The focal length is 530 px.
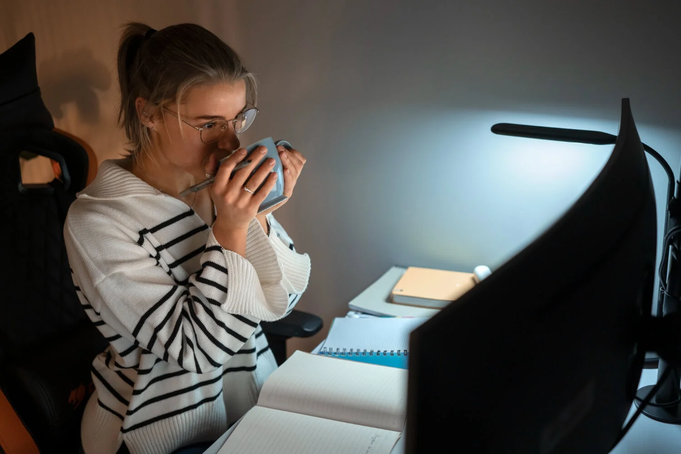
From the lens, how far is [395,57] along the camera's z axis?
1.44 metres

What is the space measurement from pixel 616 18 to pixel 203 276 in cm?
105

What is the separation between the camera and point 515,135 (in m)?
1.06

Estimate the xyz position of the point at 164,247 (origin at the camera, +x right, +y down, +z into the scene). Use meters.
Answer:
(-0.32, 0.04, 0.98)

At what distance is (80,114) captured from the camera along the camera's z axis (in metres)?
2.00

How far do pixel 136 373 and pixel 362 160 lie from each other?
87 centimetres

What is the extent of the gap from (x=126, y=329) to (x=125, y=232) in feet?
0.55

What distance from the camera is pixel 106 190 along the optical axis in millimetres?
964

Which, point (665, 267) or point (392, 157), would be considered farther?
point (392, 157)

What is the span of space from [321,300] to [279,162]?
2.91ft

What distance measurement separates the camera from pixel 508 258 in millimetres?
385

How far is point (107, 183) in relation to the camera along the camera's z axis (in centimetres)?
98

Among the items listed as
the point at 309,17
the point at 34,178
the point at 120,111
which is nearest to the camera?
the point at 120,111

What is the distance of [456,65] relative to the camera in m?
1.37

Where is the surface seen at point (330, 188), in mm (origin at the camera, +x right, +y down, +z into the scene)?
(-32, -119, 1654)

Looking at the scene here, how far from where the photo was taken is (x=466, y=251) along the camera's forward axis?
1502 mm

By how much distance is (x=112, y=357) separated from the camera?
40.5 inches

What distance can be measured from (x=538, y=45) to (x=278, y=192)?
75cm

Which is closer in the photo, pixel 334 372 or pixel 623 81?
pixel 334 372

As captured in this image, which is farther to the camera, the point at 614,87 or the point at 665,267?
the point at 614,87

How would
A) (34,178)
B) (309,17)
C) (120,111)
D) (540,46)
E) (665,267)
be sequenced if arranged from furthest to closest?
(34,178)
(309,17)
(540,46)
(120,111)
(665,267)

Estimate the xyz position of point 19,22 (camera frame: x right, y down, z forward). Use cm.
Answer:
(-122, -78, 203)

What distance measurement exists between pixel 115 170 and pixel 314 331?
0.55 meters
